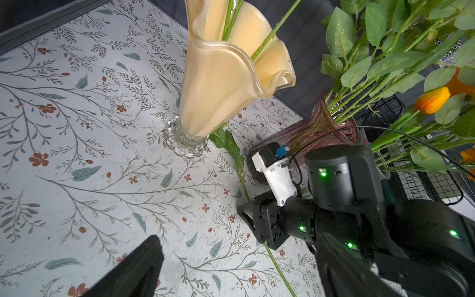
closer_to_gripper the orange tulip located at (x=431, y=101) or the yellow vase - the yellow vase
